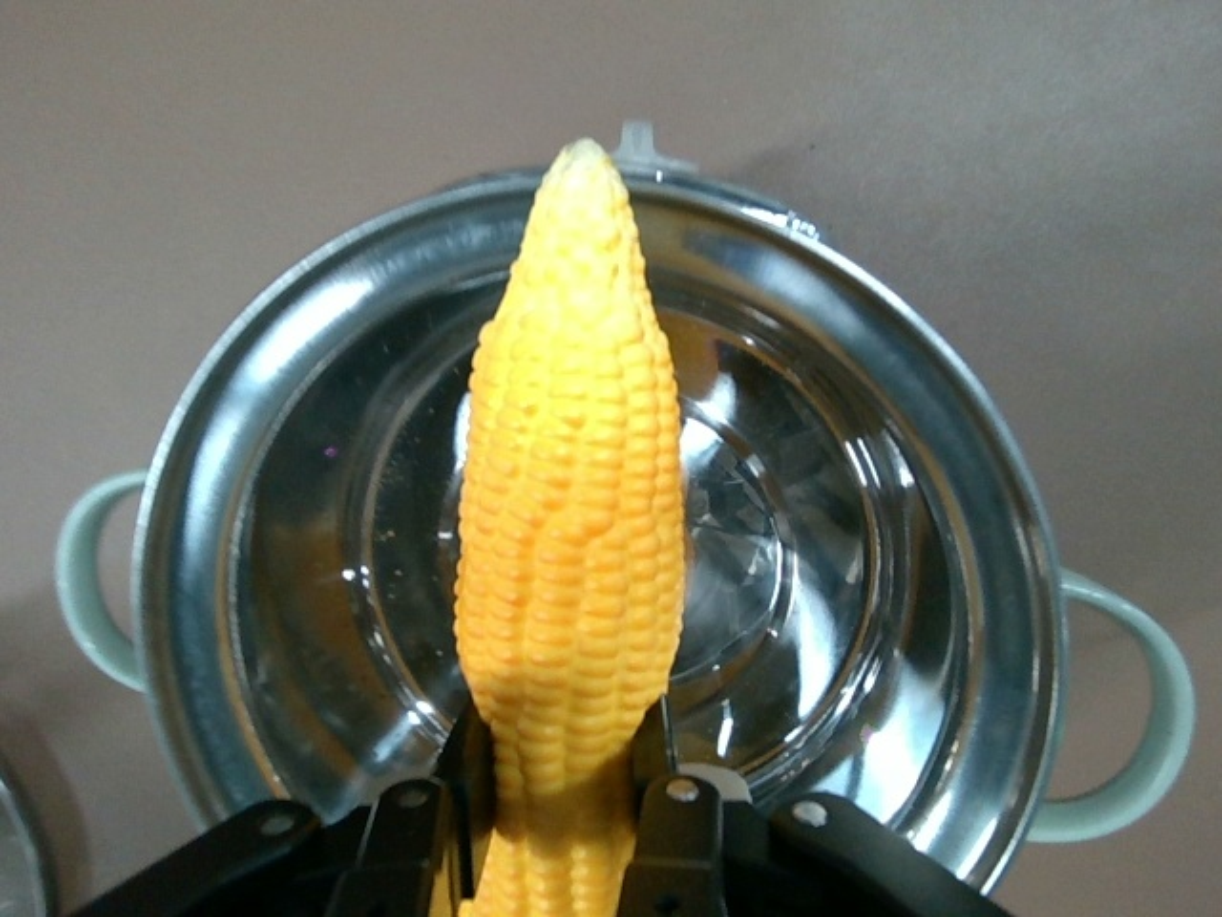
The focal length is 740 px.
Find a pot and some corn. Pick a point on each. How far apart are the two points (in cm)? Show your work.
Pot: at (871, 654), depth ≈ 22.6 cm
Corn: at (569, 507), depth ≈ 12.5 cm
Difference across the image ≈ 10.0 cm
Depth difference = 22.6 - 12.5 = 10.1 cm
Distance = √(difference across the image² + depth difference²) = √(10.0² + 10.1²) = 14.2 cm
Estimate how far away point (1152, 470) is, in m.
0.278
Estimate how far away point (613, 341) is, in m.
0.123
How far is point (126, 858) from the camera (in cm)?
38.0
